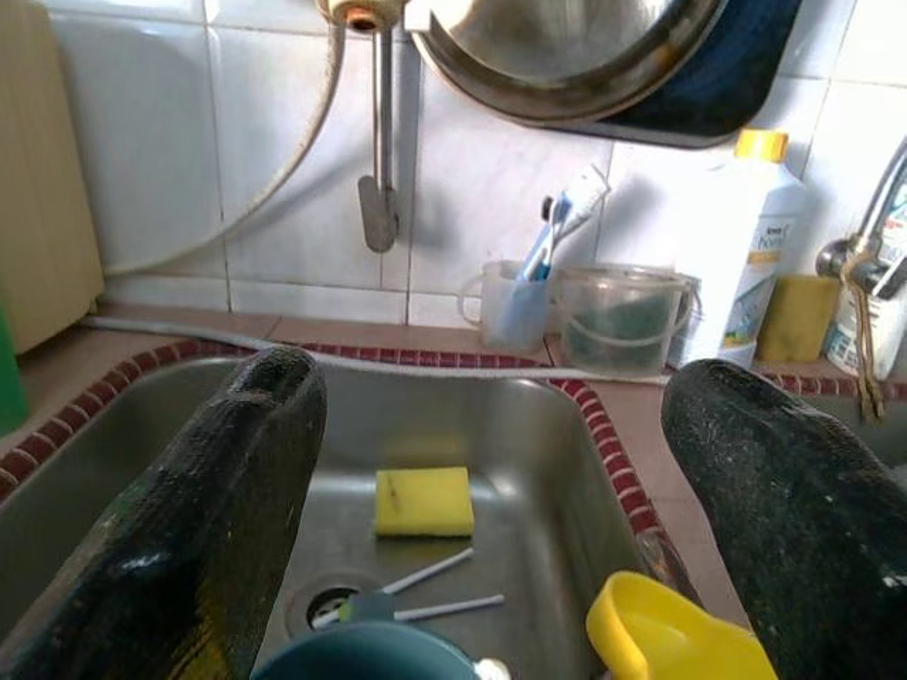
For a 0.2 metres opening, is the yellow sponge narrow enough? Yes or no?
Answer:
Yes
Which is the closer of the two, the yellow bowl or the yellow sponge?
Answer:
The yellow bowl
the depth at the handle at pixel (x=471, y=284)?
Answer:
0.602 metres
